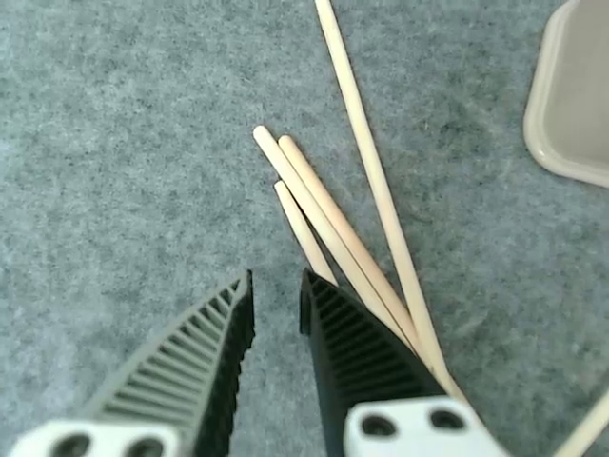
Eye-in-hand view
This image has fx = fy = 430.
<question>For this image, determine the depth of the chopsticks at (319, 197). In centimeters, please.</question>
<answer>15.8 centimeters</answer>
<question>For this image, determine the depth of the surface at (418, 181). In centimeters, please.</question>
<answer>16.3 centimeters</answer>
<question>For this image, determine the depth of the surface at (163, 58). In centimeters, please.</question>
<answer>16.6 centimeters</answer>
